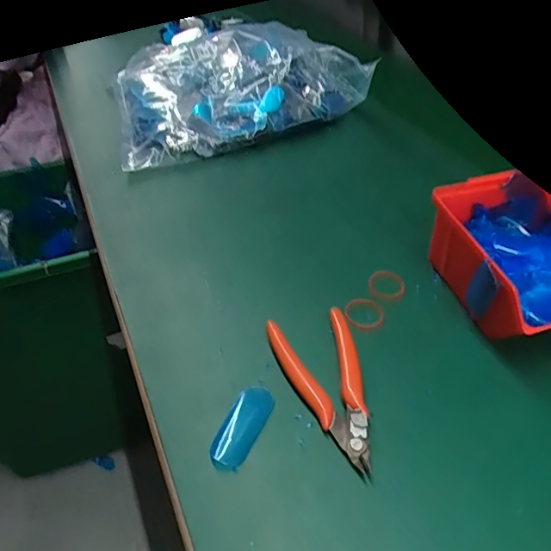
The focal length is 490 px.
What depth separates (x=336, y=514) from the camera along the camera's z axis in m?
0.27

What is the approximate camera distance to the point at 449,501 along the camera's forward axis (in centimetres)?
27.4

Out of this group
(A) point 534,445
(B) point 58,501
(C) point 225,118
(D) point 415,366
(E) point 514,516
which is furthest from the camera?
(B) point 58,501

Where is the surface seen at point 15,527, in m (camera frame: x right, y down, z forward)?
(-0.585, 0.567, 1.103)

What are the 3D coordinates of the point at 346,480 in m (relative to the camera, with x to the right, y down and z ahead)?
(0.041, 0.118, 0.281)

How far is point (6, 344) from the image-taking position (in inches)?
34.59

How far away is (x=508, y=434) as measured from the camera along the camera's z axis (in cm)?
30.6

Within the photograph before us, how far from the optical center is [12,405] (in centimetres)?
102.3

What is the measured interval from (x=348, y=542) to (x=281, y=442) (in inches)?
2.64

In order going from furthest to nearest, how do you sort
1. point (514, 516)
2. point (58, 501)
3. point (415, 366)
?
point (58, 501)
point (415, 366)
point (514, 516)

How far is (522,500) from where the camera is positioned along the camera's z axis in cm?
27.3

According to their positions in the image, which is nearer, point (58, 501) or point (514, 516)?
point (514, 516)

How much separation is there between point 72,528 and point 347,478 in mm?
1052

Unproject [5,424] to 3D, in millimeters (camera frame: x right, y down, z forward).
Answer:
(-581, 322, 1054)

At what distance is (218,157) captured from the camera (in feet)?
1.86

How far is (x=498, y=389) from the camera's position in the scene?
0.33 m

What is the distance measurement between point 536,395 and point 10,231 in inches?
36.10

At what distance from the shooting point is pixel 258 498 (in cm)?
27.9

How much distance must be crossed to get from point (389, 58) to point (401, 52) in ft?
0.05

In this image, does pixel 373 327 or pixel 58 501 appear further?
pixel 58 501

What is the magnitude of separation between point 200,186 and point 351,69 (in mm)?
238

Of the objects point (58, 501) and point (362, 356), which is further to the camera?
point (58, 501)

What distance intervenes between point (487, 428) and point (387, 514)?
0.09 metres
